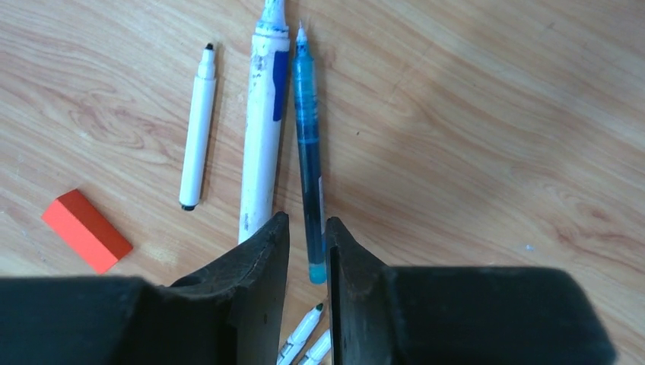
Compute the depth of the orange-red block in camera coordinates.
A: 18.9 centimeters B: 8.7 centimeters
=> A
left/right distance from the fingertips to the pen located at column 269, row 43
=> 1.3 centimeters left.
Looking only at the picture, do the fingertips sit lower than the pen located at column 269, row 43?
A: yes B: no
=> A
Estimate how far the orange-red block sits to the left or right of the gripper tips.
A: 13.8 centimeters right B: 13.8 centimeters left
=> B
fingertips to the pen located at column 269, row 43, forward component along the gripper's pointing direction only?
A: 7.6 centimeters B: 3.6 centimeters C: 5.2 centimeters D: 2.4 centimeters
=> B
